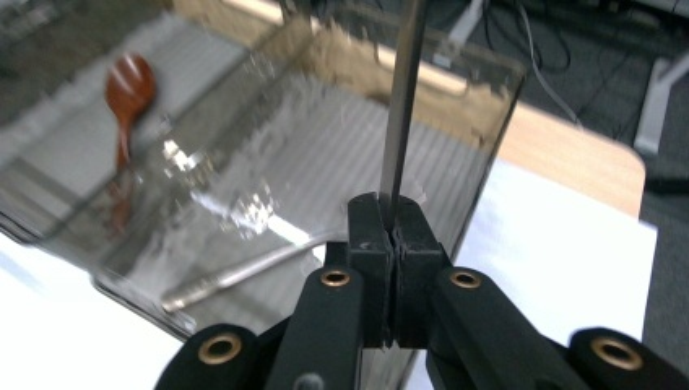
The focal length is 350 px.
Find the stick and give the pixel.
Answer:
(405, 98)

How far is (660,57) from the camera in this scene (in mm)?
1401

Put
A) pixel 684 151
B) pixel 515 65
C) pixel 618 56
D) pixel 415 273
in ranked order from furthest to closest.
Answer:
pixel 618 56 → pixel 684 151 → pixel 515 65 → pixel 415 273

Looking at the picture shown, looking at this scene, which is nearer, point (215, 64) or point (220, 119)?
point (220, 119)

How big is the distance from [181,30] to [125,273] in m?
0.26

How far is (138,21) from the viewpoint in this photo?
0.34 m

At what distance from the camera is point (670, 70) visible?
130.6 centimetres

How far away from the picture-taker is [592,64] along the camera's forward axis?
137.9 centimetres

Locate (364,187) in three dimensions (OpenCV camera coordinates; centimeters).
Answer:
(1.7, -0.6, 28.4)

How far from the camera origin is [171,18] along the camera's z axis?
1.192 ft

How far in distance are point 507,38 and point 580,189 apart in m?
1.39

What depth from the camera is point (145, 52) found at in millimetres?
347

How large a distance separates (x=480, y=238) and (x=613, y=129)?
1.30m

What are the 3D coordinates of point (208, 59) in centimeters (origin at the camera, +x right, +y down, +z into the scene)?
(-13.4, -13.4, 34.7)

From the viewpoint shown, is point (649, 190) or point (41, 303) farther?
point (649, 190)

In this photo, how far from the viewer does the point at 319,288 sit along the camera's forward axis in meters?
0.07

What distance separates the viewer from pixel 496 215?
10.91 inches

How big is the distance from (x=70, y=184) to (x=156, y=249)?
0.10 m
